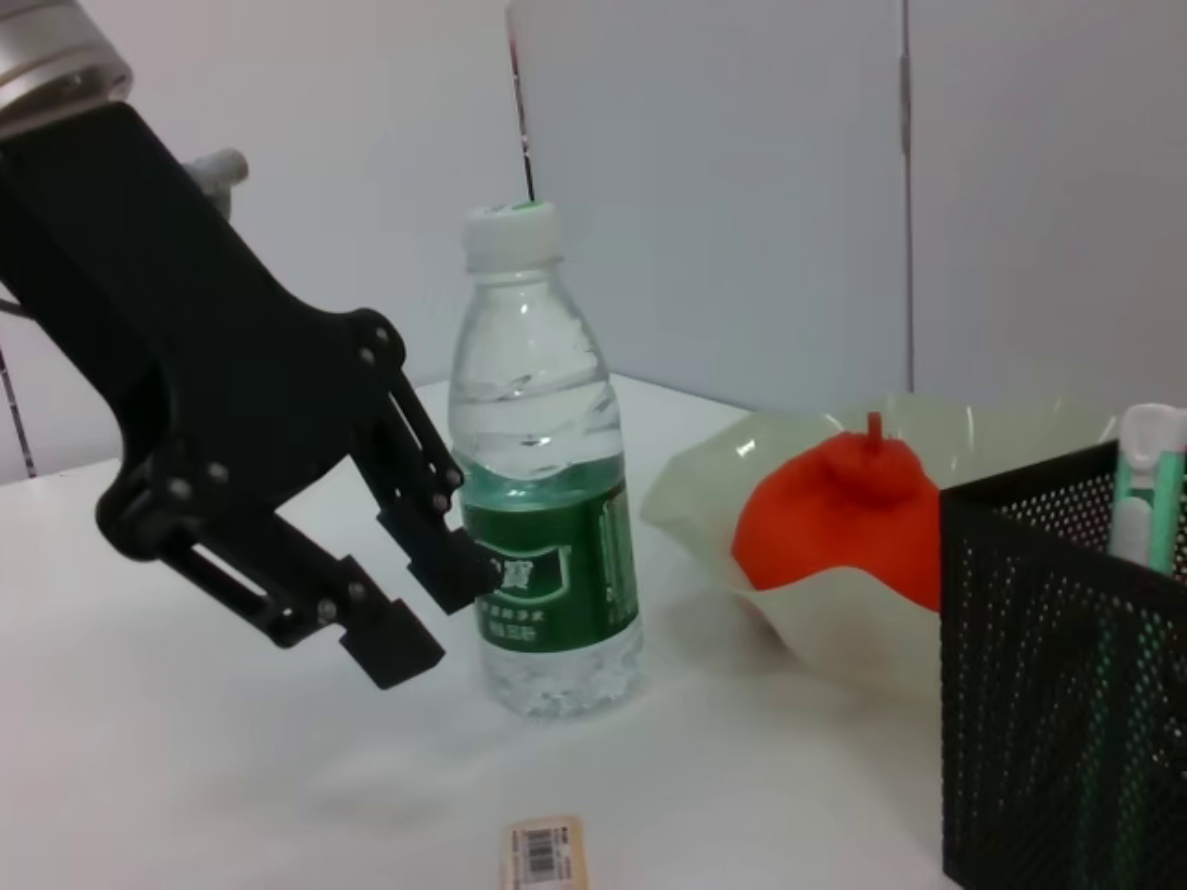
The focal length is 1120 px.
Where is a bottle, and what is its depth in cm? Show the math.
Position in the image: (542, 486)
Edges: (505, 206), (575, 715)
Apparent span = sqrt((575 - 505)**2 + (715 - 206)**2) = 514 px
Real span ~ 18.0 cm
Distance from the camera = focal length * real span / apparent span = 1120 * 18.0 / 514 = 39.2 cm
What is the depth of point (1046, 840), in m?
0.267
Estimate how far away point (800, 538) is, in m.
0.417
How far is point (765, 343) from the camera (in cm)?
71.7
